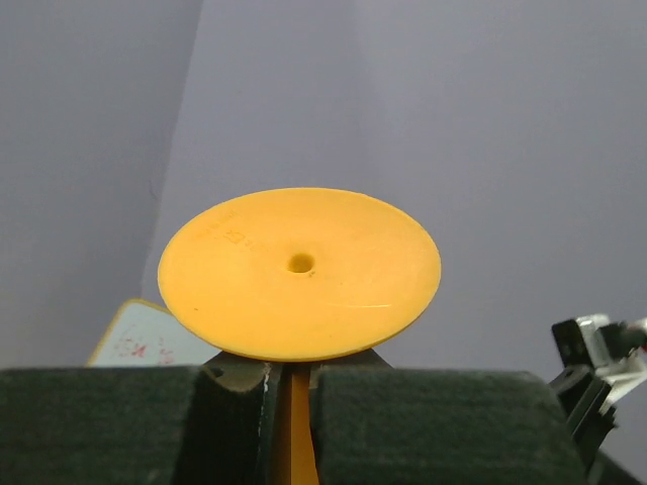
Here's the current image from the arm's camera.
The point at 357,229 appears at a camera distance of 116 mm.
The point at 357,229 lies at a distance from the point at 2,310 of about 686 mm.
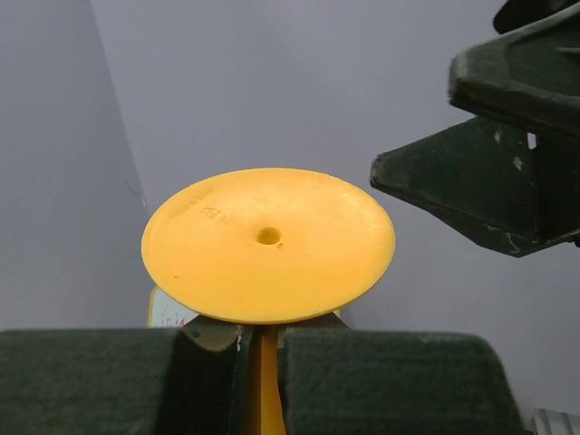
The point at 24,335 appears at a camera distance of 34 mm.
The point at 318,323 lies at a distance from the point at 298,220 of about 40 mm.
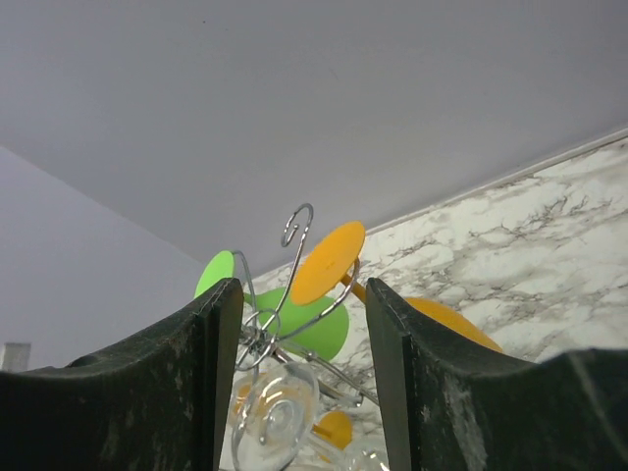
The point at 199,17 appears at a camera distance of 523 mm.
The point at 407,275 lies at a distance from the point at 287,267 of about 378 mm.
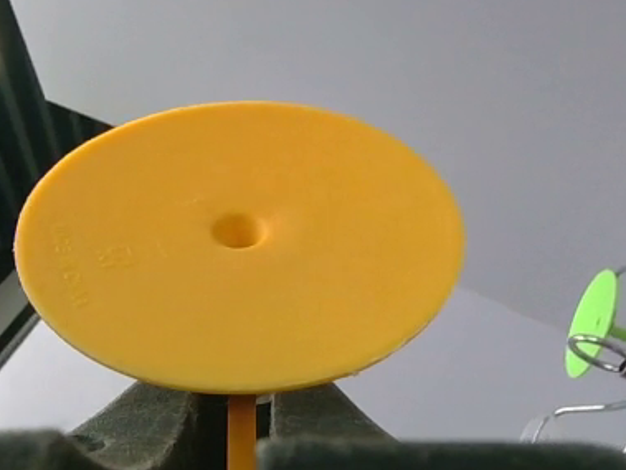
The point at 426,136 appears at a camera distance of 856 mm.
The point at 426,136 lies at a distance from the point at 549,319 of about 404 mm.
